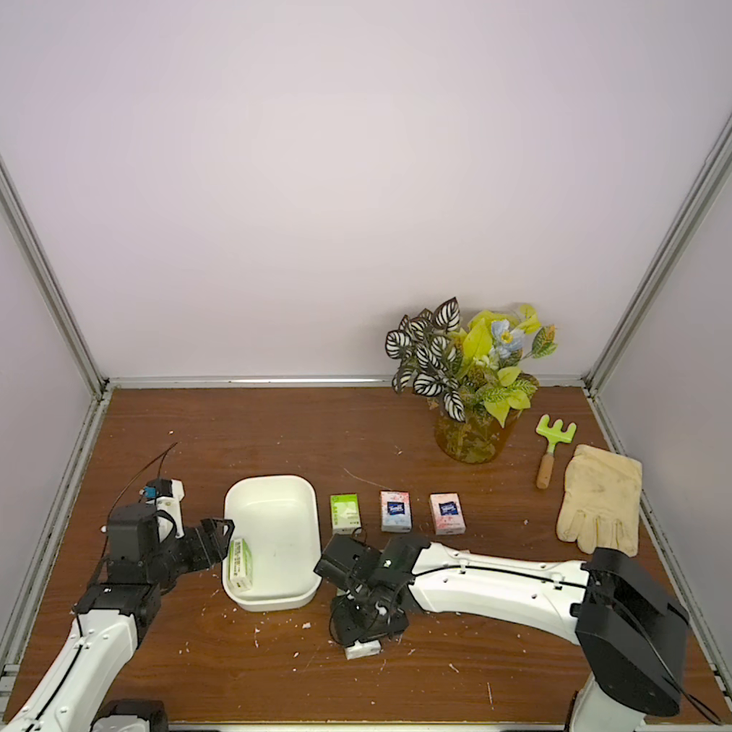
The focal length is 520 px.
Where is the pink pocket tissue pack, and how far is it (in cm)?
(446, 508), 98.4 cm
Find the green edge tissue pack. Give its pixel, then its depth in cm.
(240, 564), 89.1 cm
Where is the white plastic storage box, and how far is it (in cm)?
(273, 555), 95.5 cm
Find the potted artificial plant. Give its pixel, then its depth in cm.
(475, 379), 93.0 cm
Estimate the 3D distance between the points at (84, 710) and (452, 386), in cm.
68.2
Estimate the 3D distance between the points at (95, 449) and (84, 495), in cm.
11.5
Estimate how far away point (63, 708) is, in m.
0.467
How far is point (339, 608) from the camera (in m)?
0.750
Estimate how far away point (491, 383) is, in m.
0.899
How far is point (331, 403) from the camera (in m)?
1.168
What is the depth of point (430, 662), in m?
0.841
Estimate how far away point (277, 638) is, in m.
0.861
